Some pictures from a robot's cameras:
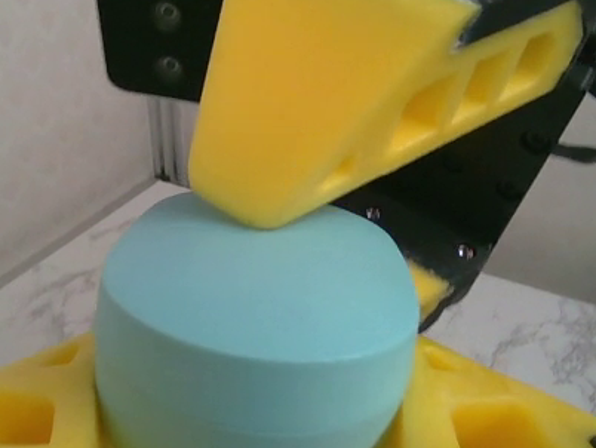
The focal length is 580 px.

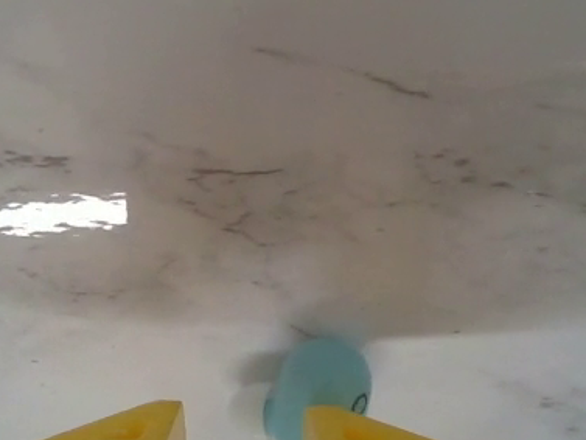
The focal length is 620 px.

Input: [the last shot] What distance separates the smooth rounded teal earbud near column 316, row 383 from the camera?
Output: I'd estimate 10.6 cm.
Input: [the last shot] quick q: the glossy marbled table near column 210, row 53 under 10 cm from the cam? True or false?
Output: True.
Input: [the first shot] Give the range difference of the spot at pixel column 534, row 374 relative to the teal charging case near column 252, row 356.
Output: About 51.7 cm further away.
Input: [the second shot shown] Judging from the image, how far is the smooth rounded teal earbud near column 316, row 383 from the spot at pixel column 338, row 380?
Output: About 0.4 cm.
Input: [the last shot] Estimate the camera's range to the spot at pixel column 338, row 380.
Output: It's roughly 10.6 cm from the lens.
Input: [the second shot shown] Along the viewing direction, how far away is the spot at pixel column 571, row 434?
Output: I'd estimate 11.9 cm.
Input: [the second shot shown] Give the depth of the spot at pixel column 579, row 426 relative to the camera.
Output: About 11.8 cm.
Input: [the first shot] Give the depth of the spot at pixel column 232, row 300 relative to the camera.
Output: Depth: 6.3 cm.
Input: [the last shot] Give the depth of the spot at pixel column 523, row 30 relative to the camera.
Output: About 8.2 cm from the camera.
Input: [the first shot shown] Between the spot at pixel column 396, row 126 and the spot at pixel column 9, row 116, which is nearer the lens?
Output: It's the spot at pixel column 396, row 126.
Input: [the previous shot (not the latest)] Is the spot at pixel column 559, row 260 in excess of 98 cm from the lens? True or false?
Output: False.
